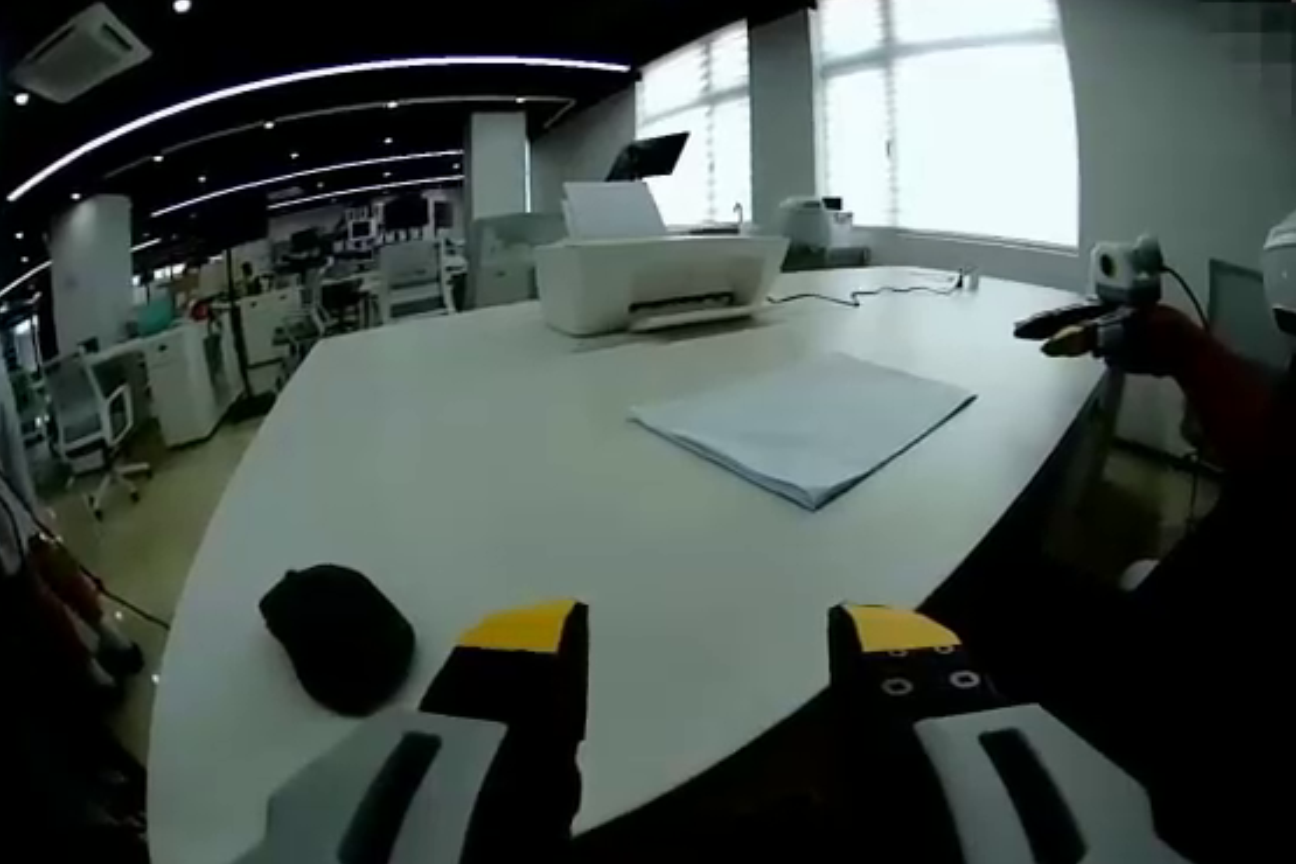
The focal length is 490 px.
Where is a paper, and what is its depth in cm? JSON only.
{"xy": [605, 211], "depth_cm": 101.0}
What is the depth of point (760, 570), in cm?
23.8
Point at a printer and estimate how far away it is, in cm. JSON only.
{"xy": [610, 286], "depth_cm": 74.0}
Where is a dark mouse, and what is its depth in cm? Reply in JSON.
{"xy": [346, 638], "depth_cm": 14.8}
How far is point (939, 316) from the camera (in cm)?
93.1
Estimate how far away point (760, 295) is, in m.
0.940
